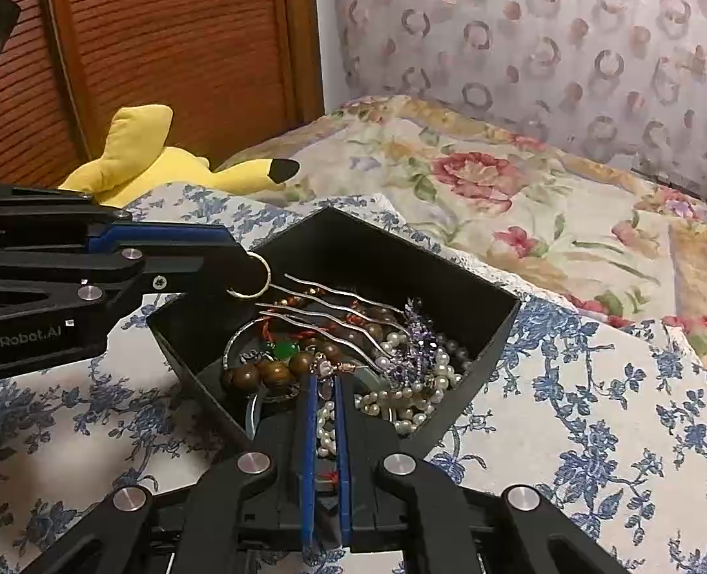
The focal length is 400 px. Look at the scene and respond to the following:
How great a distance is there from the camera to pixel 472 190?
919mm

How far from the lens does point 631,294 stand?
63.6cm

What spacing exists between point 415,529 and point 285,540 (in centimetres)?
2.5

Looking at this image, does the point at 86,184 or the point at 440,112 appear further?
the point at 440,112

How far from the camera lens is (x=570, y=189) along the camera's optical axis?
0.94 m

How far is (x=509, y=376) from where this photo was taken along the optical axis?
20.9 centimetres

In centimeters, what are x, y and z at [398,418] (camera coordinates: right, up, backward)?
(2.2, -6.2, -18.0)

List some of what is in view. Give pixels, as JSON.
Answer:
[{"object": "square black jewelry box", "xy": [462, 361]}, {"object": "thin gold ring", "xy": [257, 275]}]

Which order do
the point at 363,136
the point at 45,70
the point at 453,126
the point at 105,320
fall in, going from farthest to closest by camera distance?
1. the point at 453,126
2. the point at 363,136
3. the point at 45,70
4. the point at 105,320

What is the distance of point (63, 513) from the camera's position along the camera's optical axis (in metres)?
0.14

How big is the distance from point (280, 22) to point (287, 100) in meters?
0.27

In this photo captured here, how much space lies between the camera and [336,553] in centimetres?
14.3

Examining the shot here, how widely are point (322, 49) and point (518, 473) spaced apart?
7.467ft

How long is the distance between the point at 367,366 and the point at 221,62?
1042mm

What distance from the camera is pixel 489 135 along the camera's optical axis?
117.2 centimetres

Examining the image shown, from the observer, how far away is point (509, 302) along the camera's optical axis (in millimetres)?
177

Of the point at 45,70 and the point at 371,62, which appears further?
the point at 371,62

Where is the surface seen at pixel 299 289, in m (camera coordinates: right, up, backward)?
(-0.033, -0.002, -0.244)
